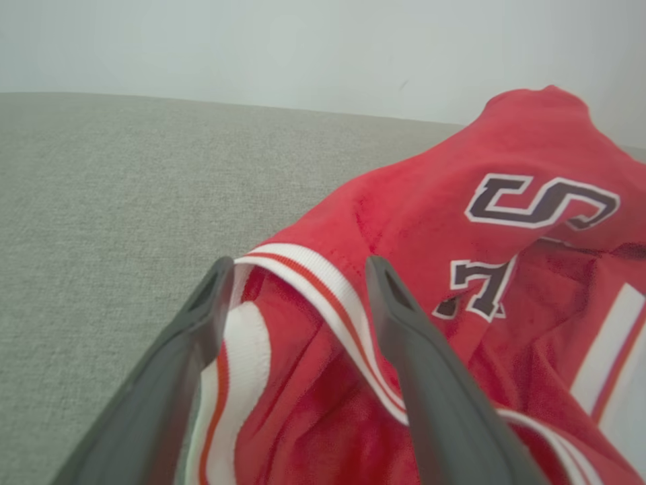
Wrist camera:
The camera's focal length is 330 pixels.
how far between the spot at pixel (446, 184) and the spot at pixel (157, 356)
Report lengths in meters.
Around 0.133 meters, point to point.

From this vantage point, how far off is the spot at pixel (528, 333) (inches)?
Depth: 6.4 inches.

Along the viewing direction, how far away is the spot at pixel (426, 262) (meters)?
The depth is 0.145 meters.

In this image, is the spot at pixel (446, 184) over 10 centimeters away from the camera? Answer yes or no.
yes

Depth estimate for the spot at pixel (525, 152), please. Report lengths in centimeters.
Approximately 16.3 centimeters.

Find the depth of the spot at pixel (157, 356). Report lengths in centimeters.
I'd say 6.7 centimeters.

